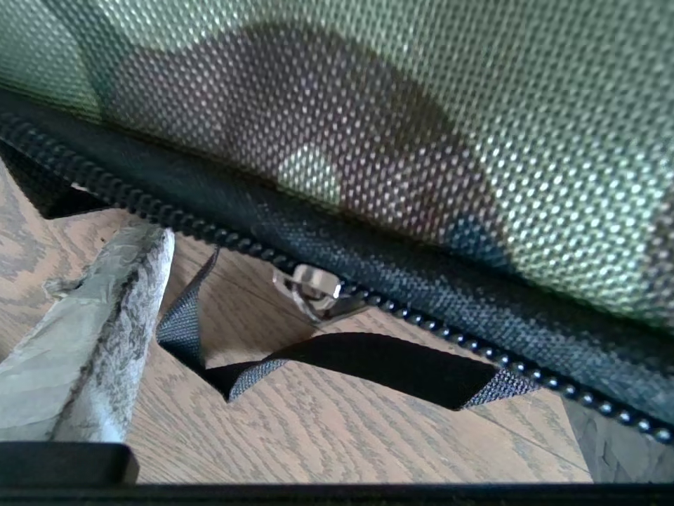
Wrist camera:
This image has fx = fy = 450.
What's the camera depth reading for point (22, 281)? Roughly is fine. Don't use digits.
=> three hundred fifty millimetres
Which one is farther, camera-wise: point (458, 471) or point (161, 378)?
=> point (161, 378)
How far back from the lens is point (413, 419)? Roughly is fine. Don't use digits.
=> two hundred thirty-five millimetres
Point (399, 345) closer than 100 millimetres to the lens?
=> no
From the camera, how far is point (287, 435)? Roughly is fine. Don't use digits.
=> two hundred sixty-nine millimetres
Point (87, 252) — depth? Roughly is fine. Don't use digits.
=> three hundred ten millimetres
